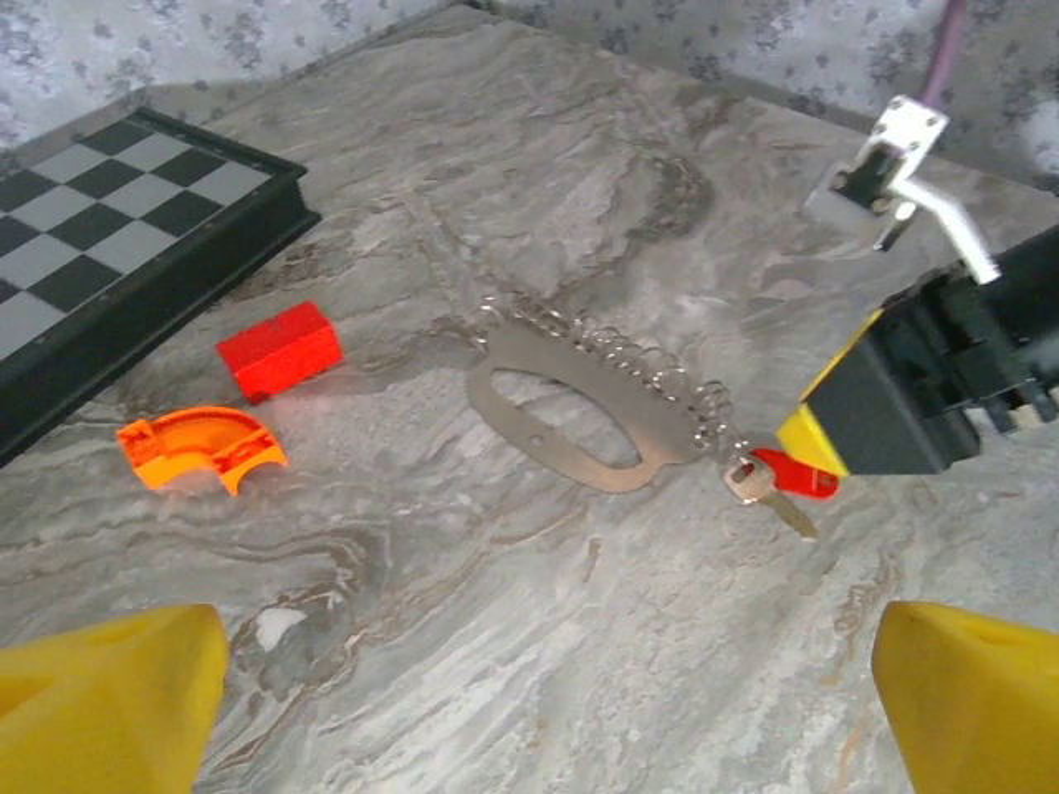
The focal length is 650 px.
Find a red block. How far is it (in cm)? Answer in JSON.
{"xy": [288, 348], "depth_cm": 36.4}
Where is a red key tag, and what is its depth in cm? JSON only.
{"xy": [796, 478], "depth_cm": 33.7}
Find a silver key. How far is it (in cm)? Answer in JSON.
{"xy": [748, 478], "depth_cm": 34.0}
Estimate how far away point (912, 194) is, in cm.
24.5
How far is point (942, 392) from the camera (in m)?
0.24
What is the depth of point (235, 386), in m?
0.38
